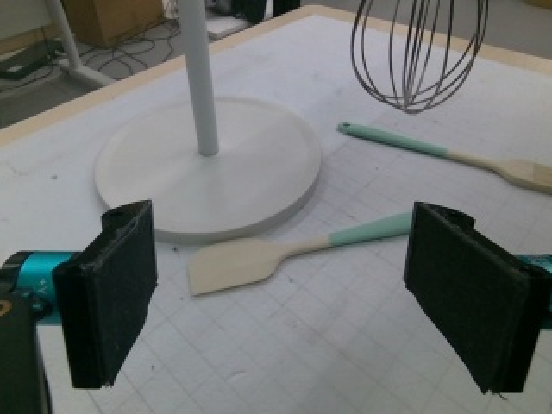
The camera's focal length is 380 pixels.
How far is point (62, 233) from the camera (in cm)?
29.6
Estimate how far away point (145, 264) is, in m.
0.094
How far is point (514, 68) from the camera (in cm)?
47.6
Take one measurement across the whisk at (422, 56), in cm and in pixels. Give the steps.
True size ~ 16.6 cm
Edge pixels: (352, 56), (475, 56)
Apparent size = 475 - 352 = 123 px
